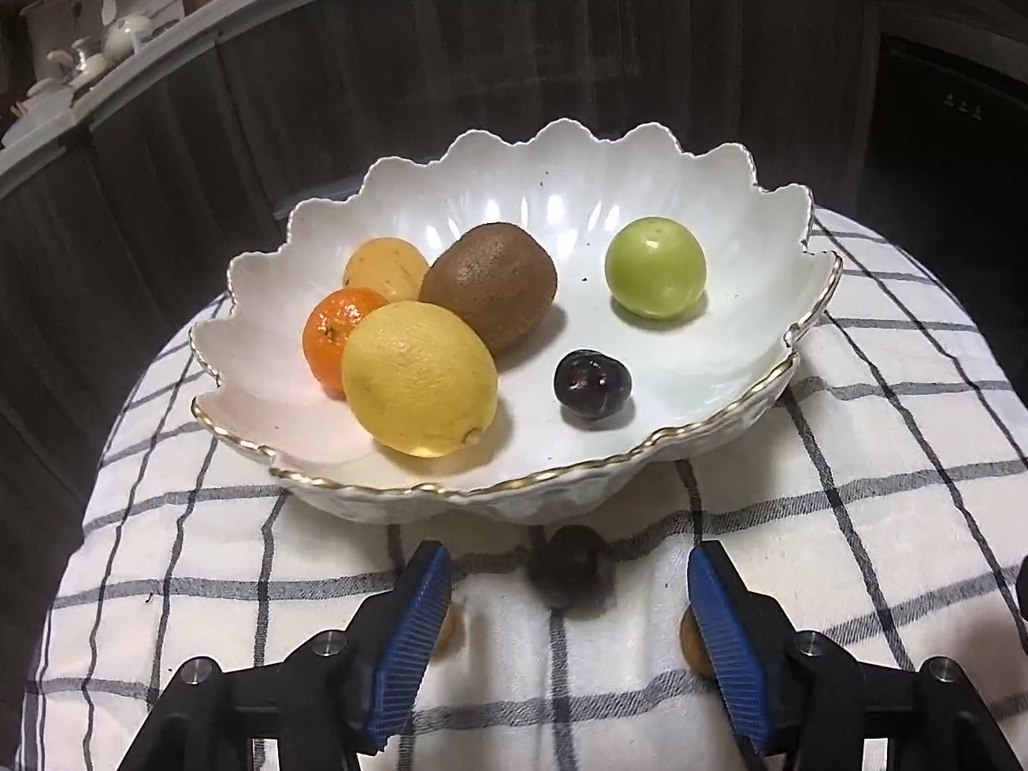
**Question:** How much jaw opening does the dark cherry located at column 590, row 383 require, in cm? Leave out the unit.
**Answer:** 2.8

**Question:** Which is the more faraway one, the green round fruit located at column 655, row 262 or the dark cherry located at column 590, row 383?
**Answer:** green round fruit

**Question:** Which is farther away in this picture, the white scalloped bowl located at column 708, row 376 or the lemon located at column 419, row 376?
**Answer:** white scalloped bowl

